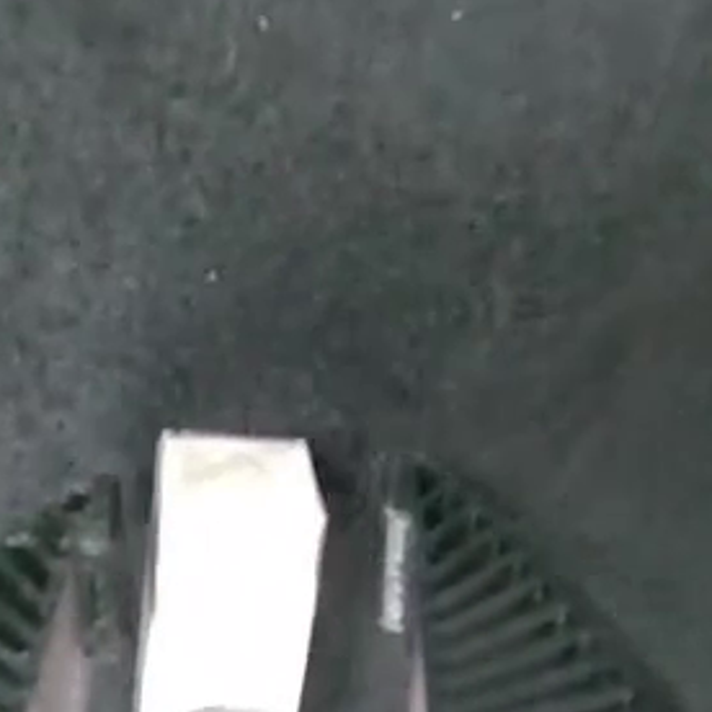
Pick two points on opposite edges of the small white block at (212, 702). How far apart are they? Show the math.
True size ≈ 1.7 cm
Edge pixels: (137, 695), (298, 711)
Size in pixels = √((298 - 137)² + (711 - 695)²) = 162 px
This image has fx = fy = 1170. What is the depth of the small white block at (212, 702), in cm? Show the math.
Depth = focal length · true size / size in pixels = 1170 · 1.7 / 162 = 12.3 cm
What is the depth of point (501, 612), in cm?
10.5
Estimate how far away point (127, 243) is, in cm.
11.5
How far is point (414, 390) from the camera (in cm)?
12.2
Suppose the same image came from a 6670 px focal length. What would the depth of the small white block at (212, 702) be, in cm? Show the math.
Depth = focal length · true size / size in pixels = 6670 · 1.7 / 162 = 70.0 cm
